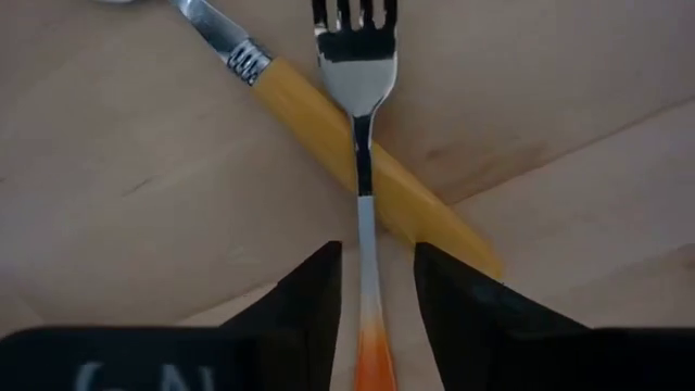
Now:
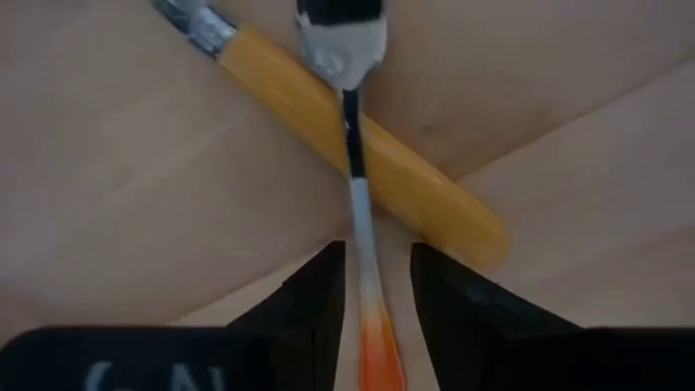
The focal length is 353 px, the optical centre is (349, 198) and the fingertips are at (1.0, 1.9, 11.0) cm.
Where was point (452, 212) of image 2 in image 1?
[445, 234]
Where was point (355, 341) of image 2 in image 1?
[352, 350]
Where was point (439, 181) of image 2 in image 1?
[435, 204]
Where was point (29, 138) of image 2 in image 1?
[57, 140]
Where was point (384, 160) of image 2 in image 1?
[389, 180]
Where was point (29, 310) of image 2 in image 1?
[29, 301]
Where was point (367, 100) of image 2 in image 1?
[376, 127]
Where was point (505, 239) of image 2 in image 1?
[494, 262]
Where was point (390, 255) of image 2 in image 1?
[389, 272]
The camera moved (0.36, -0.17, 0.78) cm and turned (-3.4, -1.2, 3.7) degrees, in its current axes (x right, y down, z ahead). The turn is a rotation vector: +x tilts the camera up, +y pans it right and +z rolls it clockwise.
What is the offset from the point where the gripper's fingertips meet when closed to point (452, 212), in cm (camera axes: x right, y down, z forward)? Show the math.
In image 1: (445, 234)
Lens distortion: small
Corrected for the turn = (445, 234) rotated by (3.4, 1.2, -3.7) degrees = (454, 207)
Parallax in y = 207 - 212 = -5 px, too small to triangulate
Depth by eye ≈ 9.8 cm
Right of the camera = (x - centre x) * depth / focal length = (452 - 349) * 9.8 / 353 = 2.9 cm
Down from the camera = (y - centre y) * depth / focal length = (212 - 198) * 9.8 / 353 = 0.4 cm
Offset = (right, down, depth) - fingertips = (2.9, 0.4, 9.8) - (1.0, 1.9, 11.0) = (1.9, -1.5, -1.2) cm
Would the fingertips close on that exact spot? no
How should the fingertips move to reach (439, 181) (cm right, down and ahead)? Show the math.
In image 1: (435, 204)
Lens distortion: small
Corrected for the turn = (435, 204) rotated by (3.4, 1.2, -3.7) degrees = (443, 177)
Parallax in x = 443 - 439 = 4 px, too small to triangulate
Depth by eye ≈ 9.6 cm
Right of the camera = (x - centre x) * depth / focal length = (439 - 349) * 9.6 / 353 = 2.4 cm
Down from the camera = (y - centre y) * depth / focal length = (181 - 198) * 9.6 / 353 = -0.5 cm
Offset = (right, down, depth) - fingertips = (2.4, -0.5, 9.6) - (1.0, 1.9, 11.0) = (1.4, -2.4, -1.4) cm
Would the fingertips close on that exact spot? no
